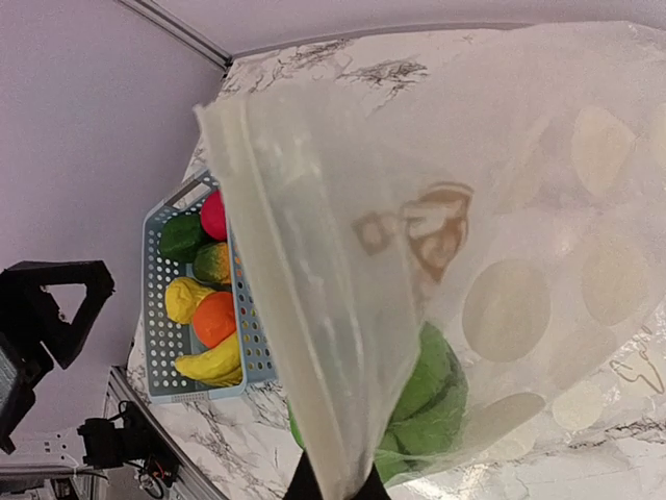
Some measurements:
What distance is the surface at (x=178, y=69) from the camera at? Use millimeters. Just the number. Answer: 657
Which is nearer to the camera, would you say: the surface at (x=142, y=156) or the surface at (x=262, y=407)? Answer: surface at (x=262, y=407)
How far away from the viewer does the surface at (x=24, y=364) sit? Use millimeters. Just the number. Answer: 148
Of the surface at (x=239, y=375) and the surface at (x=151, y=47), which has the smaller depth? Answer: surface at (x=239, y=375)
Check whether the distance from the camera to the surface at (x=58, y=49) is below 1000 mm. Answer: Yes.
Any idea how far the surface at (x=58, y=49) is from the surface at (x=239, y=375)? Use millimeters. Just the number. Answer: 639
